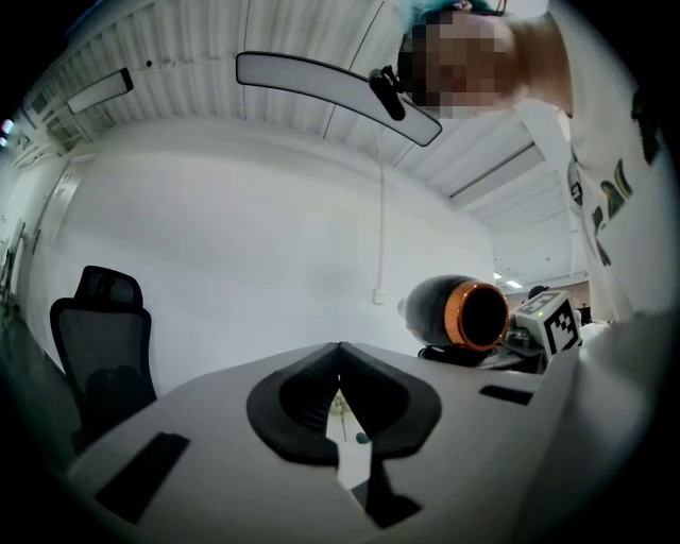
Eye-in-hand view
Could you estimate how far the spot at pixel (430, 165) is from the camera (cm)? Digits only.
118.3

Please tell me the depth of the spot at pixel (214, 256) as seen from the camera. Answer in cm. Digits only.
66.8

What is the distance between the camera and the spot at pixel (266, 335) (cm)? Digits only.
68.7

